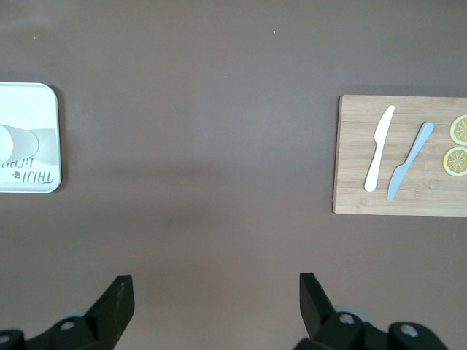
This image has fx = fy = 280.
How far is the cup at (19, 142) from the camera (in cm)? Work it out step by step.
Actual size ≈ 5.9 cm
Opposite edges: (19, 128), (19, 160)
Size in pixels = 160 - 128 = 32 px
Distance = focal length × actual size / size in pixels = 280 × 5.9 / 32 = 51.6 cm
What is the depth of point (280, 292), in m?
0.607
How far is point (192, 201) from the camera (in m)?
0.585
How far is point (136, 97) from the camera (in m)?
0.562
